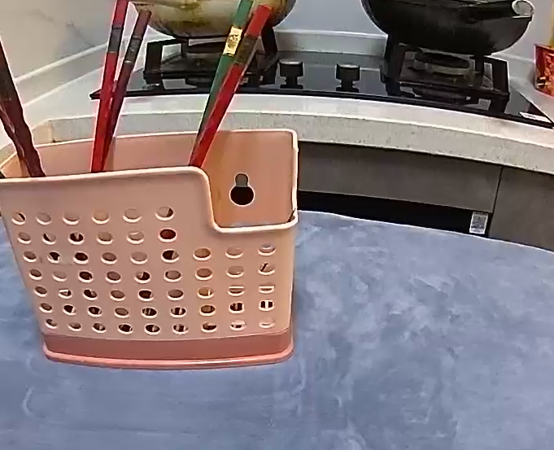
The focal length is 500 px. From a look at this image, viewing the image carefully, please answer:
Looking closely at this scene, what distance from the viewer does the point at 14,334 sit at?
1.179 feet

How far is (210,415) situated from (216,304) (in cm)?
7.0

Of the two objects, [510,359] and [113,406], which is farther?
[510,359]

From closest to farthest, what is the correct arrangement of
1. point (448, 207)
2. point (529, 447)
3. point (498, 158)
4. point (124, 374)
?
point (529, 447) → point (124, 374) → point (498, 158) → point (448, 207)

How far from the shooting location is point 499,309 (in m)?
0.40

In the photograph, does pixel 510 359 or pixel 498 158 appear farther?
pixel 498 158

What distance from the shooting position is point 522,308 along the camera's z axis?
0.40 metres

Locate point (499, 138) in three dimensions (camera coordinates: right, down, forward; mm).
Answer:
(300, -130, 637)

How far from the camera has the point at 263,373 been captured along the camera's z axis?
32.9 centimetres

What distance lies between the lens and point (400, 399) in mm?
309

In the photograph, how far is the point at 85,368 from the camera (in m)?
0.33

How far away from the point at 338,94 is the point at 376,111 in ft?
0.29

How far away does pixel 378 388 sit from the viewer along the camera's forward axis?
319 millimetres

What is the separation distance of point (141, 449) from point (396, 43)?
896mm

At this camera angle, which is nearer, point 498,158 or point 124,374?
point 124,374

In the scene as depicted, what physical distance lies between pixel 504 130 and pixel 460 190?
0.370 feet

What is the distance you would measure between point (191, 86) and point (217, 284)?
1.966 ft

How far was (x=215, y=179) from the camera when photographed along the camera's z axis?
33.4 cm

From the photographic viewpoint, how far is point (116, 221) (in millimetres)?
280

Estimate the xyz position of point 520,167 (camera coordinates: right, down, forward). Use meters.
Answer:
(0.337, -0.095, 0.647)

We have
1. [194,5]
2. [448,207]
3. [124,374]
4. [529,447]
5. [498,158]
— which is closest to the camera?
[529,447]

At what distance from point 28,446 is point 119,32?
26.9 cm

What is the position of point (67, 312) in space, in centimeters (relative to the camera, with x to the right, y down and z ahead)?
(-14.1, 5.5, 31.7)
